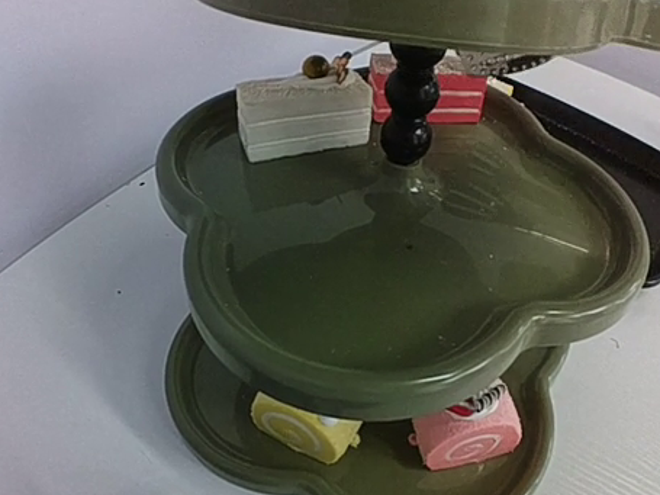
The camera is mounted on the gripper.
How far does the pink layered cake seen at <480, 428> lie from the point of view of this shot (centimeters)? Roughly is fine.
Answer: About 24 cm from the camera.
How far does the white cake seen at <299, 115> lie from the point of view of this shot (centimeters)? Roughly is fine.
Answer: About 24 cm from the camera.
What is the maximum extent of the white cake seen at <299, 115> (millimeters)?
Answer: Maybe 69 mm.
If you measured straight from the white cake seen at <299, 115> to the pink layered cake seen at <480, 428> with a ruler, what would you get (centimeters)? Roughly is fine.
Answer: Straight line: 19 cm.
